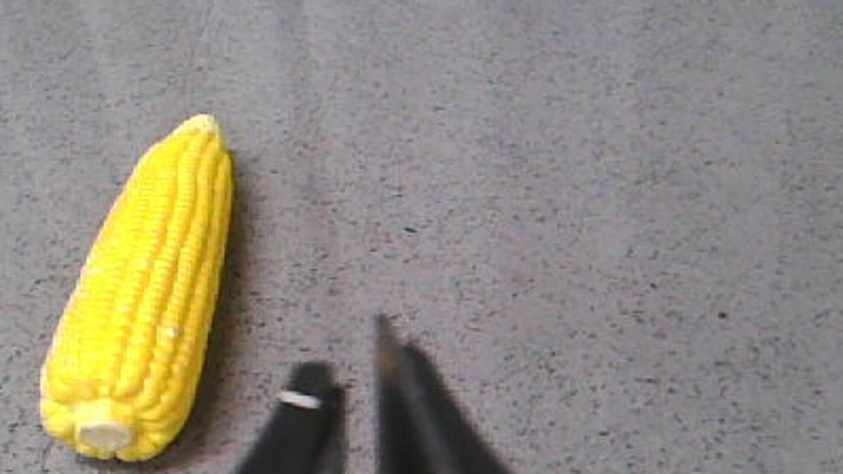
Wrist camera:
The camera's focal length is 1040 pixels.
To grab the corn, do I steer left or right? Use a full sentence.

Relative to the end effector, the corn falls on the left.

How far does the hand have to reach forward to get level with the corn? Roughly is fine. Use a full sentence.

In the pointing direction, the distance still to close between the jaws and the corn is 8 inches.

